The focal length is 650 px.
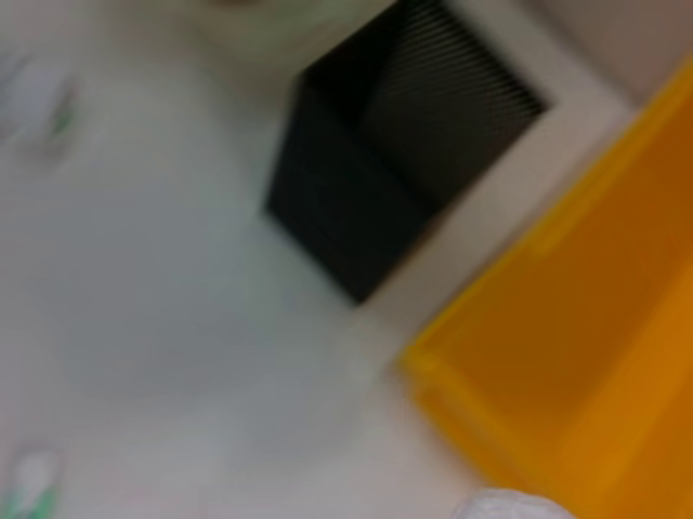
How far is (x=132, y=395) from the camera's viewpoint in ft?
0.942

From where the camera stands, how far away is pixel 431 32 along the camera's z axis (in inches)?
10.60

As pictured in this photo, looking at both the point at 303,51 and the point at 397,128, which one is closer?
the point at 397,128

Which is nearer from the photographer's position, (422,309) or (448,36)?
(448,36)

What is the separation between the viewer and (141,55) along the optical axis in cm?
34.3

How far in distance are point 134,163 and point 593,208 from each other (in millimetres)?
250

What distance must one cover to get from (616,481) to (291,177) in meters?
0.215

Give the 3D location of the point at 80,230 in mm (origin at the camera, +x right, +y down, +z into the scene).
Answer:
(-127, -14, 306)

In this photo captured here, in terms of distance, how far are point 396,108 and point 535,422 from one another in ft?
0.547

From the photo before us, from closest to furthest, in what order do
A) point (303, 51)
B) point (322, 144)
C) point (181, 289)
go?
point (322, 144) < point (181, 289) < point (303, 51)

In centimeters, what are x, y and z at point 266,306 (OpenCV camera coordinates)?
(-4.2, 2.2, 31.4)

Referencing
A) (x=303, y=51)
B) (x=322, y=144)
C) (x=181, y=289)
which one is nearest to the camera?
(x=322, y=144)

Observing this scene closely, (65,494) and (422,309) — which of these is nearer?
(65,494)

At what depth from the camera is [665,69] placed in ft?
1.270

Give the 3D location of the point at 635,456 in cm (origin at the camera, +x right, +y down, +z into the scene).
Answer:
(14.0, 9.8, 32.9)

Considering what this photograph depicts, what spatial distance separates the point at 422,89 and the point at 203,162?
11.7 cm

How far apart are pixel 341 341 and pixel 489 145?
0.115 m

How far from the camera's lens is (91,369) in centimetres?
28.7

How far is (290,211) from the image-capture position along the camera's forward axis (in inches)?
12.04

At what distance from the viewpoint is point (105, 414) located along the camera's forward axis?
0.282 meters

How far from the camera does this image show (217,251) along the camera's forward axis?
1.042ft

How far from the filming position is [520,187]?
1.219 feet

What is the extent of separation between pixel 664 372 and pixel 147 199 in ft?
0.919
